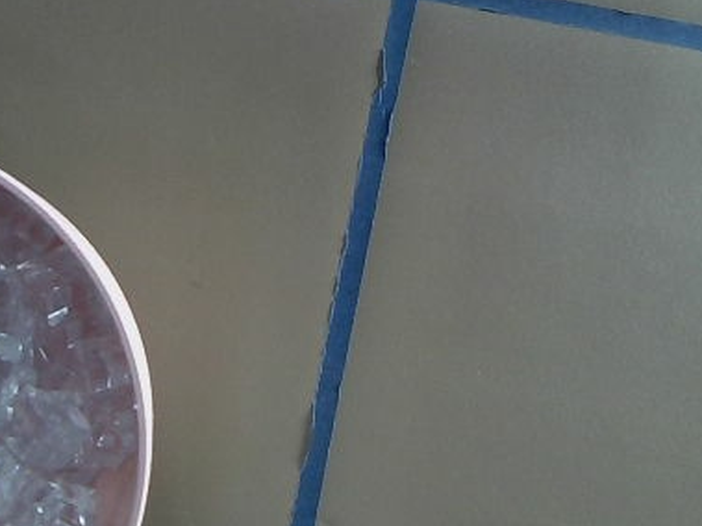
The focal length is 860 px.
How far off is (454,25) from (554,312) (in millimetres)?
127

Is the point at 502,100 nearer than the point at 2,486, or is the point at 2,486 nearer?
the point at 2,486

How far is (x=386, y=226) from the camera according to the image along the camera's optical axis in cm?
35.8

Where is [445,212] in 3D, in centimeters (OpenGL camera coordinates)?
(3.9, 2.1, -35.8)

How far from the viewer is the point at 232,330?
1.186 ft

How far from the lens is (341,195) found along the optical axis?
0.36m

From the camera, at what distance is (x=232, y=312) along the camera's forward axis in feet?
1.18

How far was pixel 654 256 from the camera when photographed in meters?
0.36

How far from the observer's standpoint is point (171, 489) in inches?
14.45

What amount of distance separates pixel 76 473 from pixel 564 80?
0.802 feet

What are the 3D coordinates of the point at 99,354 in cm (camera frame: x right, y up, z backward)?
(-9.1, -3.3, -31.1)

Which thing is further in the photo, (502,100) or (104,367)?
(502,100)

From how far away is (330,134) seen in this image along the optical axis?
0.35 metres

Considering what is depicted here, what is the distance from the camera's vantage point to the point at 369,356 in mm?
363

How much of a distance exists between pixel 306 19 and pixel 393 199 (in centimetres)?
8.3

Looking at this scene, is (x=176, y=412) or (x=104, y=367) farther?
(x=176, y=412)

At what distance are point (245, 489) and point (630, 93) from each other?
23.1 centimetres

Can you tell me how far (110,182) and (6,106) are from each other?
5.4 cm

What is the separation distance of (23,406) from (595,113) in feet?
0.82

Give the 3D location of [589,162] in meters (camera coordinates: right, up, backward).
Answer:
(0.099, 0.042, -0.356)

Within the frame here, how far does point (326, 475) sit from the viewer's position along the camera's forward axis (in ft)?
1.21
